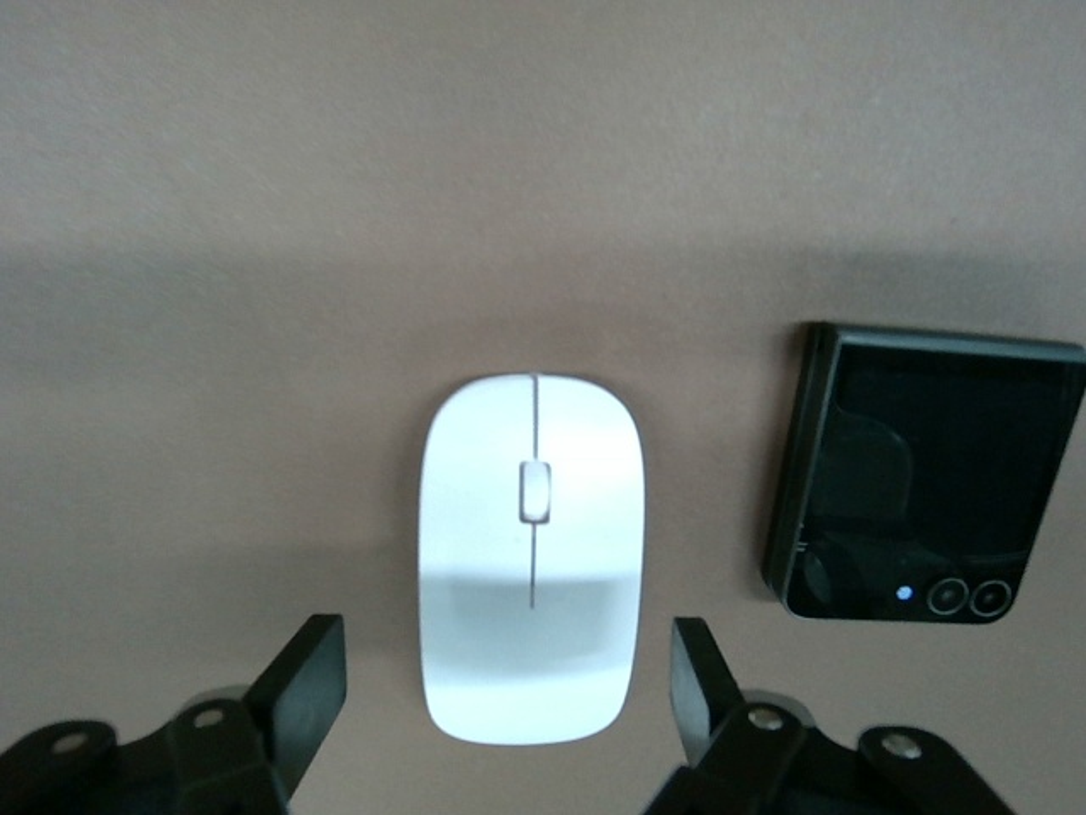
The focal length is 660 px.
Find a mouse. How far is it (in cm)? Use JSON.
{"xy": [533, 462], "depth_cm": 15.6}
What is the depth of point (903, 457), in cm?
17.6
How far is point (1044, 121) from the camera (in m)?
0.165
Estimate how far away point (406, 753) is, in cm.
20.1
